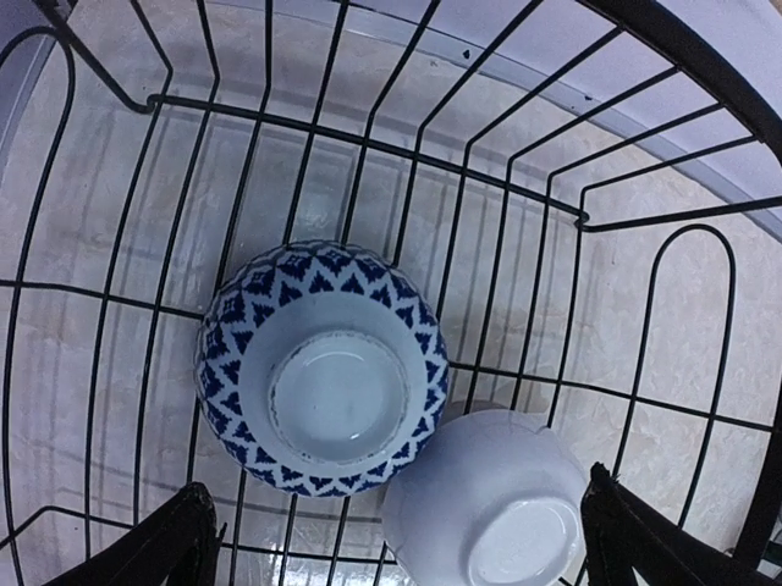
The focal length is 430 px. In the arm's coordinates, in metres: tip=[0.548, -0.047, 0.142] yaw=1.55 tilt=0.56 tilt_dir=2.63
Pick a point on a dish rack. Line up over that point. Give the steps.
Dish rack: pixel (367, 141)
Spot straight below the gripper: (356, 447)
Gap right in the picture: about 0.018 m
Gap up in the picture: about 0.129 m
Picture right, in the arm's axes = (cos(yaw), sin(yaw)) = (cos(1.55), sin(1.55)) = (0.021, 1.000)
Picture up, in the arm's axes = (-sin(yaw), cos(yaw)) = (-1.000, 0.021)
Move = gap right * picture right + gap up * picture up = 0.018 * (0.021, 1.000) + 0.129 * (-1.000, 0.021) = (-0.129, 0.021) m
Target = tip + move = (0.548, -0.047) + (-0.129, 0.021) = (0.419, -0.026) m
Length of the move = sqrt((-0.129)^2 + 0.021^2) = 0.131 m
Already lined up (within 0.02 m)? 0.131 >= 0.02, so no
